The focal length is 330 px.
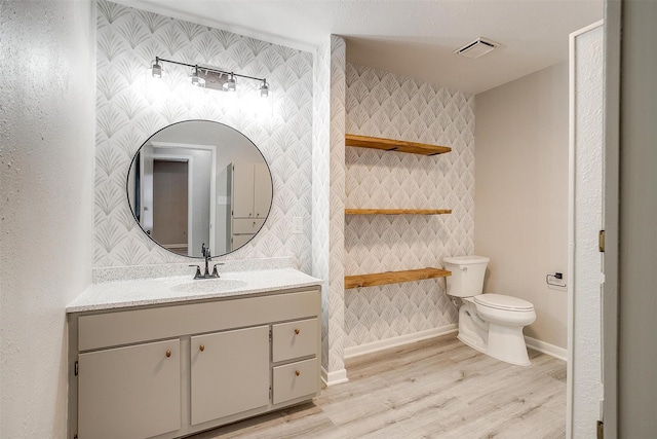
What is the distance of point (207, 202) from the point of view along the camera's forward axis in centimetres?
233

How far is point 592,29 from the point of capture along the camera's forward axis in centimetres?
150

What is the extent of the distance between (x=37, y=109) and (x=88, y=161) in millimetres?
902

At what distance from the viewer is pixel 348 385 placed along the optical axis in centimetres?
241

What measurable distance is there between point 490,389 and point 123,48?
3319 millimetres

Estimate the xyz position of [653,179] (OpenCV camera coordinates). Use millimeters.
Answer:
(397, -49, 406)

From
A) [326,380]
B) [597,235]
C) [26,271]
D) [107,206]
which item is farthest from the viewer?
[326,380]

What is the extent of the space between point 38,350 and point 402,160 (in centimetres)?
282

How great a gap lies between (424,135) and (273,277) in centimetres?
206

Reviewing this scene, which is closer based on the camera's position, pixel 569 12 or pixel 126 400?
pixel 126 400

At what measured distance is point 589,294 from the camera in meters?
1.50

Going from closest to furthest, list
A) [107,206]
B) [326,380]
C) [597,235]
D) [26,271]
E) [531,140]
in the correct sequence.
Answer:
1. [26,271]
2. [597,235]
3. [107,206]
4. [326,380]
5. [531,140]

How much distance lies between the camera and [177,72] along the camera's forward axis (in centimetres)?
220

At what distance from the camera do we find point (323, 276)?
2.47 metres

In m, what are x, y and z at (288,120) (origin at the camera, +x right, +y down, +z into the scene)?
(-0.30, -0.76, 2.56)

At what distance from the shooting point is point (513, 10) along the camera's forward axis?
2107 mm

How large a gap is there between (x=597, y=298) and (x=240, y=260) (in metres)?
2.05

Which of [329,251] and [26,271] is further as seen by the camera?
[329,251]

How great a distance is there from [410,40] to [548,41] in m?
1.03

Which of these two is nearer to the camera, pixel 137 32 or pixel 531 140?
pixel 137 32

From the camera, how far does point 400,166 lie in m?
3.14

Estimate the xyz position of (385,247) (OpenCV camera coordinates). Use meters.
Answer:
(0.53, 0.26, 3.07)

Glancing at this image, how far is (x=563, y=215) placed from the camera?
2.81 metres
